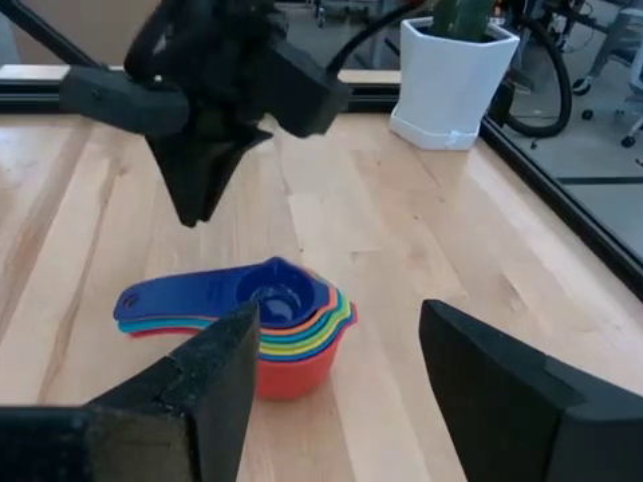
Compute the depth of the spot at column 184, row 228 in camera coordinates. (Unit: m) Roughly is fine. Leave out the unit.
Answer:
0.41
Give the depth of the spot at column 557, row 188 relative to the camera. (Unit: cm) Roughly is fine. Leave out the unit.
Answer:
51
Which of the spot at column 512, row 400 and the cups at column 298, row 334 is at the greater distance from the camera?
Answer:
cups at column 298, row 334
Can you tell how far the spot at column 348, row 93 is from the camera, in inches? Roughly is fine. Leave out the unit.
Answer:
10
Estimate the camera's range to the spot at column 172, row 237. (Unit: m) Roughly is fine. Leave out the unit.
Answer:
0.40
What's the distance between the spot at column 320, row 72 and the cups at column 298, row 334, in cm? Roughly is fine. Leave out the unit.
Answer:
15
